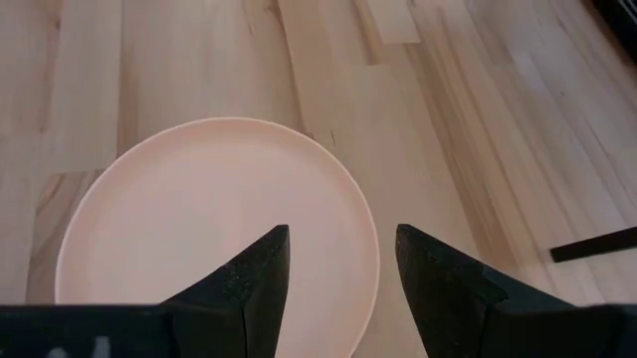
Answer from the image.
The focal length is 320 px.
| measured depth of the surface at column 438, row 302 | 78 millimetres |
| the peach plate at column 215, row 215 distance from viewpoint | 221 millimetres |
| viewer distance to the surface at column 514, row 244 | 249 millimetres |
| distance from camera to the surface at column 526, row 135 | 294 millimetres |
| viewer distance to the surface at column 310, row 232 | 227 millimetres |
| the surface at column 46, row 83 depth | 241 millimetres |
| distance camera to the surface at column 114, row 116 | 239 millimetres |
